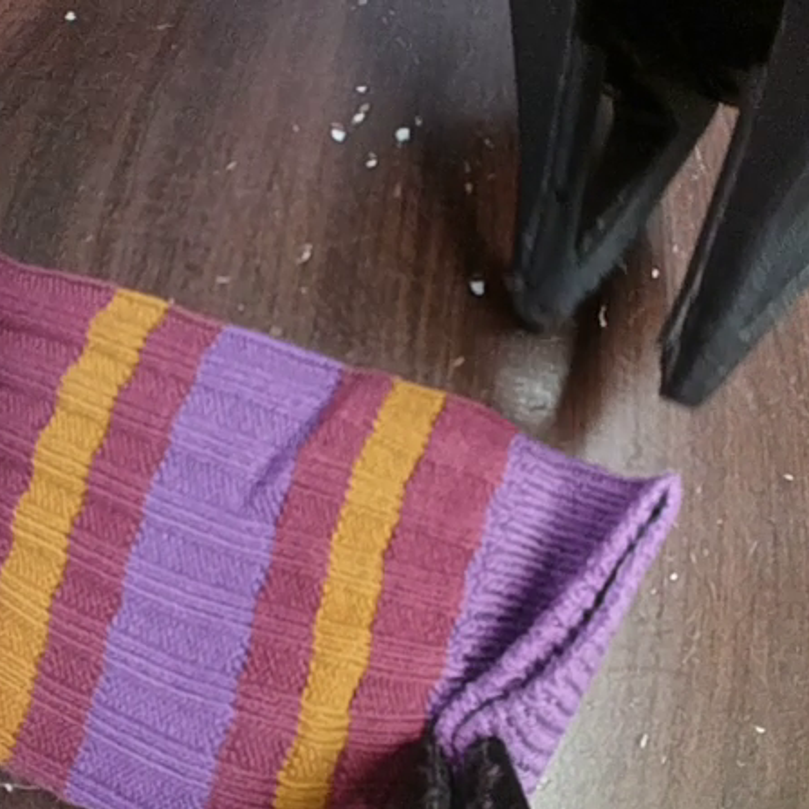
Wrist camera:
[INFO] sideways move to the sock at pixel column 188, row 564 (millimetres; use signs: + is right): -41
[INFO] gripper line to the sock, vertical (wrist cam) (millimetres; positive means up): +36
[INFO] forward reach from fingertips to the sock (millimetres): 8
